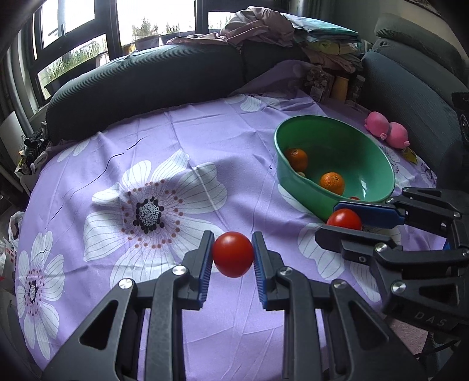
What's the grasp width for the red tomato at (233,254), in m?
I'd estimate 0.026 m.

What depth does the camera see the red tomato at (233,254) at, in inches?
Approximately 3.9 in.

